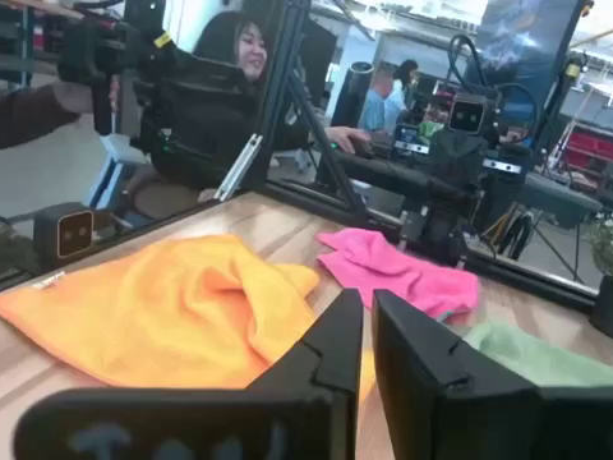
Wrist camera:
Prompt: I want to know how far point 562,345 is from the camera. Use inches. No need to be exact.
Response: 22 inches

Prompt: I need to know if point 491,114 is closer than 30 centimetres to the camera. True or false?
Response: False

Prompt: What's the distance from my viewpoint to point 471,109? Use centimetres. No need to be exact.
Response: 57 centimetres

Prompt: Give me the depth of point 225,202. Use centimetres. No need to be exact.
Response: 71 centimetres

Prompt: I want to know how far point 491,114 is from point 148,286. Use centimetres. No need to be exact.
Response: 49 centimetres

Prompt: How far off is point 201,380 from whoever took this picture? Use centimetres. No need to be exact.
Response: 32 centimetres

